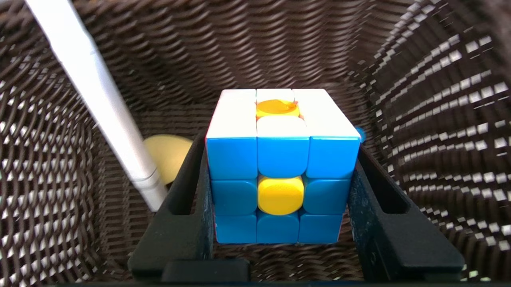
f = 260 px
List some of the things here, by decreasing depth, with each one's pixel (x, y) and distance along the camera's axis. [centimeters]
- yellow object: [168, 152], 20.3 cm
- brown wicker basket: [426, 82], 14.9 cm
- yellow object: [274, 107], 12.6 cm
- blue object: [229, 229], 12.5 cm
- blue object: [271, 229], 12.4 cm
- blue object: [314, 229], 12.4 cm
- white plastic tube: [77, 52], 12.3 cm
- blue object: [234, 197], 11.6 cm
- blue object: [323, 196], 11.4 cm
- yellow object: [276, 196], 11.3 cm
- blue object: [228, 158], 10.6 cm
- blue object: [278, 157], 10.6 cm
- blue object: [329, 157], 10.4 cm

